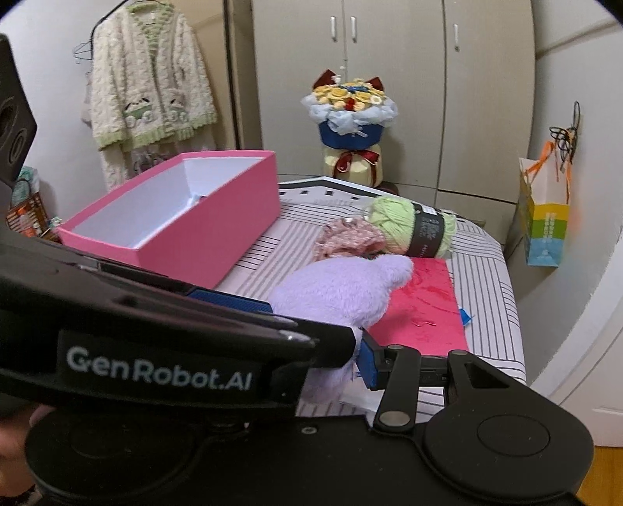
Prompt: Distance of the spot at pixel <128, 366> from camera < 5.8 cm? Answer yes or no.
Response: Yes.

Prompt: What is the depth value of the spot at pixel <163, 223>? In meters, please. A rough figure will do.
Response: Estimated at 0.49 m.

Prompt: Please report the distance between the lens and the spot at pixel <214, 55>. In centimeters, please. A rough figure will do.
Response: The depth is 103 cm.

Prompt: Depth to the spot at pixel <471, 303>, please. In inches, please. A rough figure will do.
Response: That's 12 in.

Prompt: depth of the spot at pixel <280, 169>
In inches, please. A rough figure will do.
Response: Close to 47 in.

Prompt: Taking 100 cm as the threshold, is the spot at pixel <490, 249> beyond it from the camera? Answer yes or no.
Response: No.

